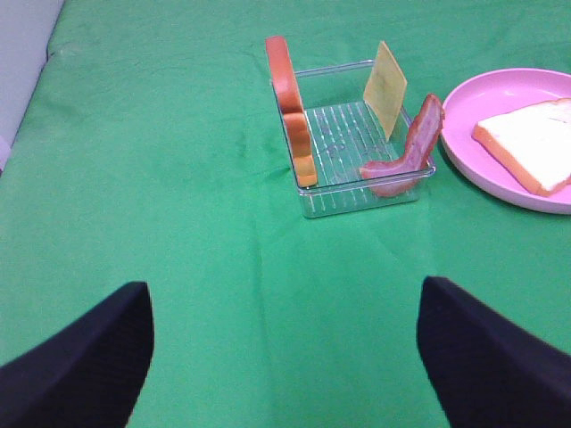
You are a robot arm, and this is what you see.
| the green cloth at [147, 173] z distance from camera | 0.51m |
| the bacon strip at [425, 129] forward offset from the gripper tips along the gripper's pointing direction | 0.32m |
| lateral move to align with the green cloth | 0.15m left |
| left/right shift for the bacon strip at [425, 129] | 0.14m right |
